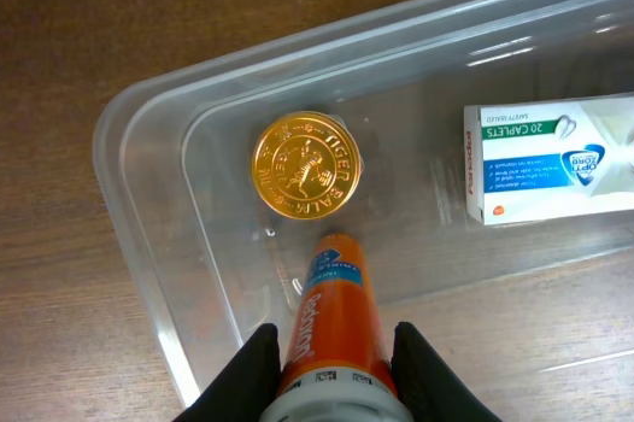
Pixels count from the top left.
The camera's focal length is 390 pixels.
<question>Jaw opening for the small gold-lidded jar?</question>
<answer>~4.0 centimetres</answer>
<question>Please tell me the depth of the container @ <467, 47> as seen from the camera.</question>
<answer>~18.8 centimetres</answer>
